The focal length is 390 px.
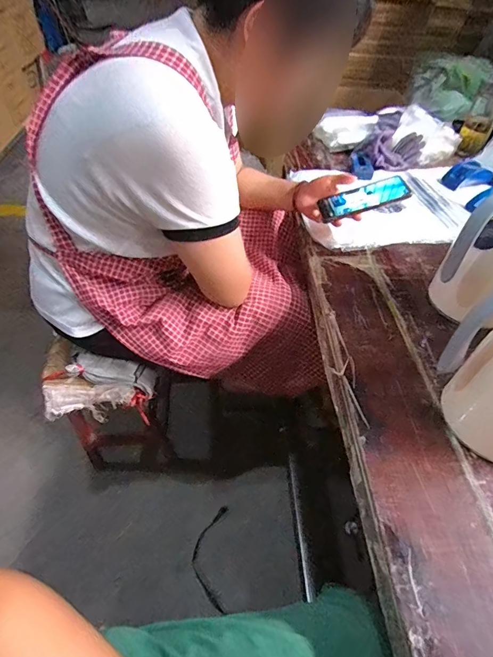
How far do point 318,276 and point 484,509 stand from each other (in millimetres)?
437

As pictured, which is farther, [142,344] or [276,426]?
[276,426]

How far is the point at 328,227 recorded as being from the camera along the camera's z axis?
816 mm

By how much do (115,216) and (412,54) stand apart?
2468 millimetres

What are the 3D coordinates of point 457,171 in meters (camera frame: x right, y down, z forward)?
(0.526, -0.391, 0.974)

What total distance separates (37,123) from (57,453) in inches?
35.90

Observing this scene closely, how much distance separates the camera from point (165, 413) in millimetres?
1091

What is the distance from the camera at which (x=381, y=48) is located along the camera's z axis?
2.148 metres

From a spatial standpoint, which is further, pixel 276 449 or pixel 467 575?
pixel 276 449

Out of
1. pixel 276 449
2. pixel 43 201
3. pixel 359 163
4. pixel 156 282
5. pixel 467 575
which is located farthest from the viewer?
pixel 276 449

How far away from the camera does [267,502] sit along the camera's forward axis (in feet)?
3.551

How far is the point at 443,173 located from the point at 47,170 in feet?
3.053

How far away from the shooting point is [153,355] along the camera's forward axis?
2.384 feet

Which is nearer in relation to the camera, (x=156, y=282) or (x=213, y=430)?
(x=156, y=282)

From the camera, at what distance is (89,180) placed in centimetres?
55.3

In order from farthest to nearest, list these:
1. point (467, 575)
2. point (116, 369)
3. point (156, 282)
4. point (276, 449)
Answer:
point (276, 449)
point (116, 369)
point (156, 282)
point (467, 575)

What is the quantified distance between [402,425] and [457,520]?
0.125 metres

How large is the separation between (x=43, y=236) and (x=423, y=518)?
67.6 centimetres

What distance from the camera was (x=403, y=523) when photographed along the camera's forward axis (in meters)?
0.437

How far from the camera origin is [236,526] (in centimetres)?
105.3

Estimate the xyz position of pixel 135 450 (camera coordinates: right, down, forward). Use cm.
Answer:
(-32.3, 35.4, 113.6)

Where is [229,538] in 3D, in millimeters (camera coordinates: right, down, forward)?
(-46, 556, 1035)

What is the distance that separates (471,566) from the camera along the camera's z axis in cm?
41.0
